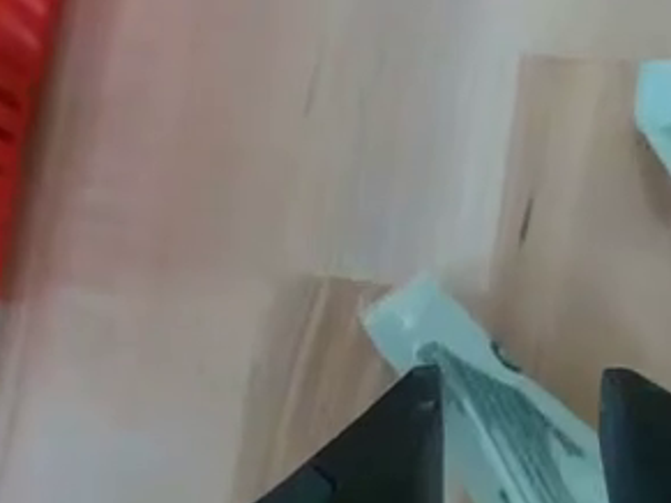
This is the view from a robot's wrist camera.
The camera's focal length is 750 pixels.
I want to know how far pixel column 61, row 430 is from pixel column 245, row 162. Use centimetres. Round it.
The real-world distance between pixel column 61, row 430 and pixel column 245, row 162 is approximately 6 cm.
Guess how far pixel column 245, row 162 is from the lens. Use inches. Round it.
Pixel column 245, row 162 sits 6 in from the camera.
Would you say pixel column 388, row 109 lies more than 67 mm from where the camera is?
Yes.
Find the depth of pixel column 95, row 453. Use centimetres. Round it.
Along the camera's viewing axis, pixel column 95, row 453 is 15 cm out.
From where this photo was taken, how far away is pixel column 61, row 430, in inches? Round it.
The distance between the lens and pixel column 61, row 430 is 6 in.
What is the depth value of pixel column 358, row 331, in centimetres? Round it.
In camera coordinates, pixel column 358, row 331 has a depth of 14 cm.
